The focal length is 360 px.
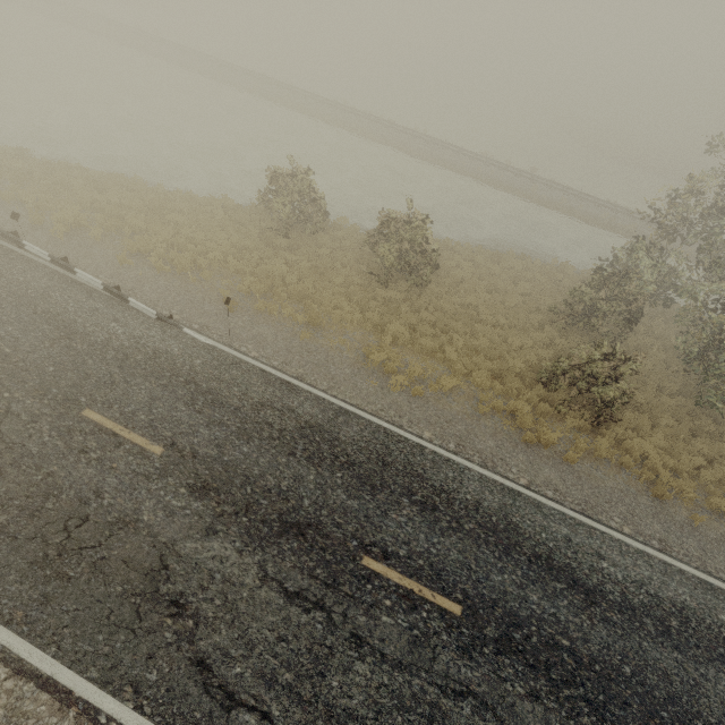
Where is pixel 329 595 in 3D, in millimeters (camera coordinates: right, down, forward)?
(-660, 4601, 7164)

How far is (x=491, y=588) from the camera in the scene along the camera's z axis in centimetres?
790

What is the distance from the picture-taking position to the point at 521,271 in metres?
19.5

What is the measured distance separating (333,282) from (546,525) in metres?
11.2

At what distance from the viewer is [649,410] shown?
43.9ft

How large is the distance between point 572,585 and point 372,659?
4985 millimetres

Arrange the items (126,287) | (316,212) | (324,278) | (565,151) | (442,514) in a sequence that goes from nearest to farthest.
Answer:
(442,514), (126,287), (324,278), (316,212), (565,151)

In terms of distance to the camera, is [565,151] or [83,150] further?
[565,151]

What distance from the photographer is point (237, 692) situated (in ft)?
19.7

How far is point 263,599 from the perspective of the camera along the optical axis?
22.6 feet

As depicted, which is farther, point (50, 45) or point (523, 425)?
point (50, 45)

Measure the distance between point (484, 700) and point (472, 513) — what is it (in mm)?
3474

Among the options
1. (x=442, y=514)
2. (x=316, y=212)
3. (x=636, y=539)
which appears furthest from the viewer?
(x=316, y=212)

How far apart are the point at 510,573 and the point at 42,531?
31.7 feet

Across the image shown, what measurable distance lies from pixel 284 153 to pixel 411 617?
2821 centimetres

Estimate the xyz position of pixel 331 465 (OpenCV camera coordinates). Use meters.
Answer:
(-0.78, 2.58, 9.13)

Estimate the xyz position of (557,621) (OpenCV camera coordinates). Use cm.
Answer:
(417, 552, 773)

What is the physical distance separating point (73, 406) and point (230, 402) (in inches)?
140

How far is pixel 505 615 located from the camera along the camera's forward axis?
7590 mm

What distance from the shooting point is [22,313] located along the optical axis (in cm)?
1031
